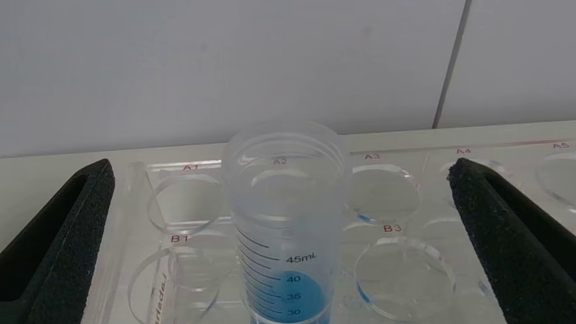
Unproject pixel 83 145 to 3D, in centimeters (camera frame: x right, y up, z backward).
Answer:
(-15.2, 1.3, -30.3)

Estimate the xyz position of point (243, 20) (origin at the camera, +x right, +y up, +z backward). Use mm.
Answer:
(-26, 81, -248)

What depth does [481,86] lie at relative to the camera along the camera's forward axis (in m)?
0.30

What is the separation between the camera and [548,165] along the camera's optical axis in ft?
0.76

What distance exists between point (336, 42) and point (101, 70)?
0.15 metres

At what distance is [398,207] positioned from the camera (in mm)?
246

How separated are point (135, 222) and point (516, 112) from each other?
0.896 feet

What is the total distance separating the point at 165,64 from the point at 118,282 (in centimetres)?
13.5

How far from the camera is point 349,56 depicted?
272mm

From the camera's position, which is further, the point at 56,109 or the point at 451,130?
the point at 451,130

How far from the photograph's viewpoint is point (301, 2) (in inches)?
9.61

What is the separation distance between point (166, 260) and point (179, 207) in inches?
1.20

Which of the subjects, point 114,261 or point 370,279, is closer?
point 370,279

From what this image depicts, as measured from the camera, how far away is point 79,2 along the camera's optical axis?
0.23 m

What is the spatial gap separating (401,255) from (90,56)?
0.703 ft

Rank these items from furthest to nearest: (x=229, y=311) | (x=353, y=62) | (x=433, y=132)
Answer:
(x=433, y=132), (x=353, y=62), (x=229, y=311)

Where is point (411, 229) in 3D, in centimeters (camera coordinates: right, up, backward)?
(6.6, -3.7, -23.6)

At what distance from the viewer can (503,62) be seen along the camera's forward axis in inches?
11.32

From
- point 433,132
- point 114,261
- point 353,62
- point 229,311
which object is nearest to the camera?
point 229,311

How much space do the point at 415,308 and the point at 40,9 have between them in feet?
0.84

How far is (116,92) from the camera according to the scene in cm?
27.2

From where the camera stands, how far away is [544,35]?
0.909ft

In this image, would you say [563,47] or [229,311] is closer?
[229,311]
